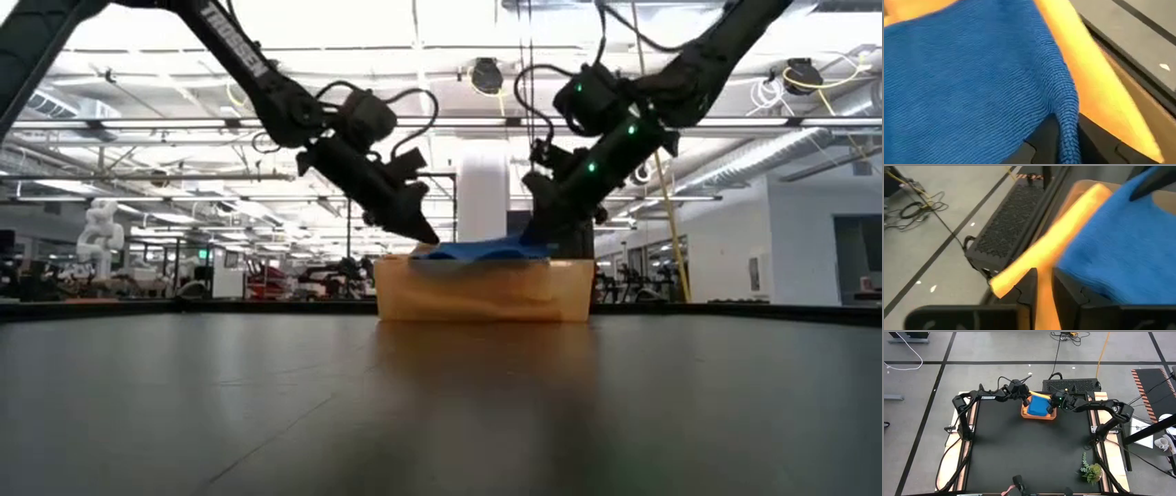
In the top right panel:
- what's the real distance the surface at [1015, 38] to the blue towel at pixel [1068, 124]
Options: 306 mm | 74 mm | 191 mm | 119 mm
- 74 mm
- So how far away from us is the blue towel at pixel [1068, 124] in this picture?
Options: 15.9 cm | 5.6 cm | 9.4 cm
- 9.4 cm
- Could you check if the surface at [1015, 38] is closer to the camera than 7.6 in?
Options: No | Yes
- Yes
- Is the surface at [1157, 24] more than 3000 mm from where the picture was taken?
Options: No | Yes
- No
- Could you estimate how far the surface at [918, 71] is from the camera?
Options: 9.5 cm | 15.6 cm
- 15.6 cm
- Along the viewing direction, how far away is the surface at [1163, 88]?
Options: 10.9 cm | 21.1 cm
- 21.1 cm
